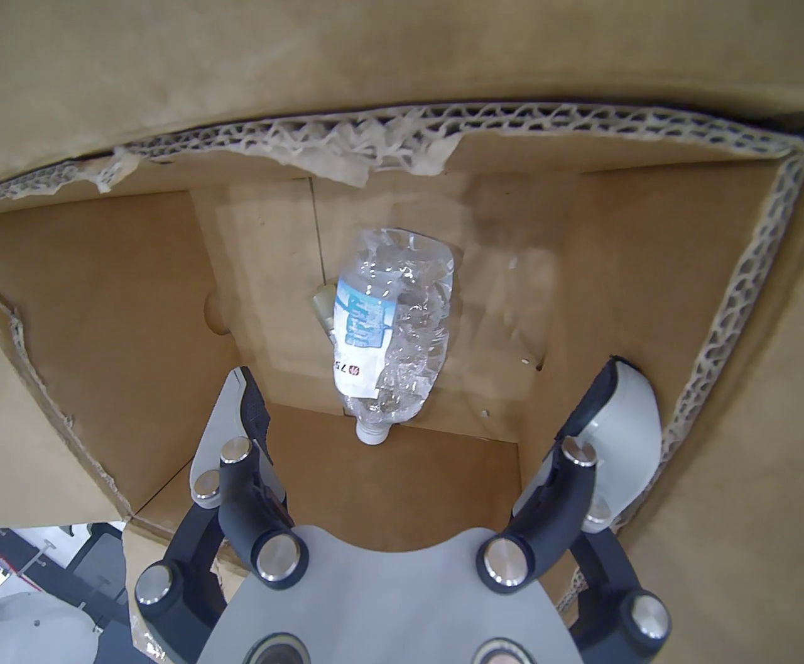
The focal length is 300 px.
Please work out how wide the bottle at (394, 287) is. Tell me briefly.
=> The bottle at (394, 287) is approximately 3.3 in in width.
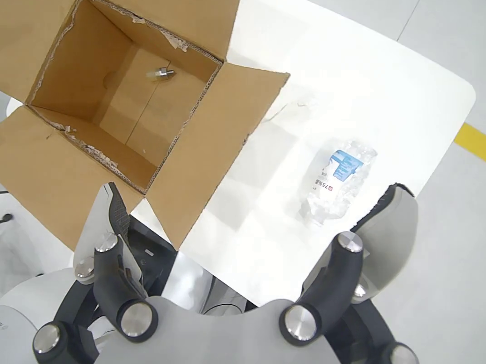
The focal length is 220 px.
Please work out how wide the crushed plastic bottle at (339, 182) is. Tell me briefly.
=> The crushed plastic bottle at (339, 182) is approximately 3.0 in in width.
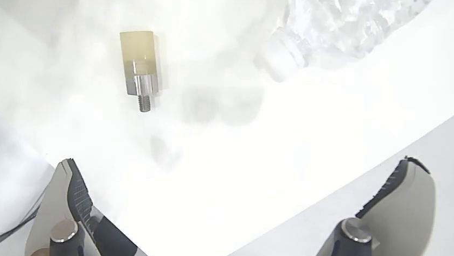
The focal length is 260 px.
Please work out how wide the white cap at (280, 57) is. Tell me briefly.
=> The white cap at (280, 57) is approximately 1.1 in in width.
